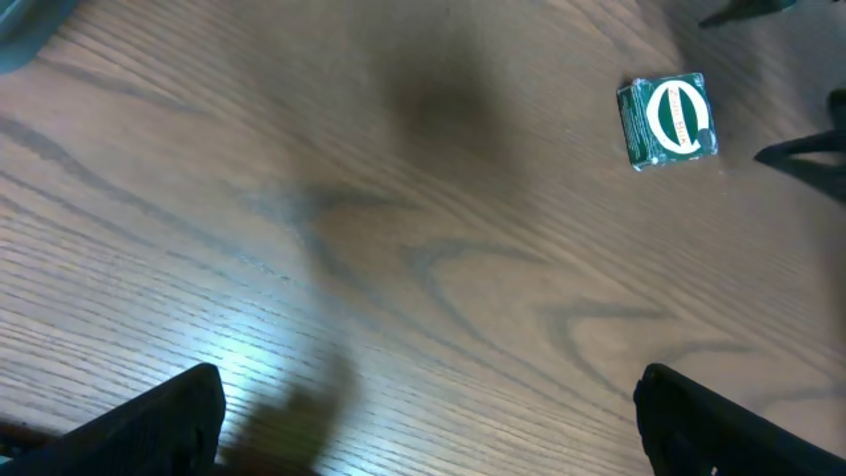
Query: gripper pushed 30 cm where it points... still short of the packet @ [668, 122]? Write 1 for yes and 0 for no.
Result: 0
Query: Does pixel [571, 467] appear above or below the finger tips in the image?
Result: Below.
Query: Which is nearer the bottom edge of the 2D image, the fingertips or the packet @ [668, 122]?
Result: The fingertips.
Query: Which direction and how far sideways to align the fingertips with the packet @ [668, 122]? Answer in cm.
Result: Right 18.0 cm.
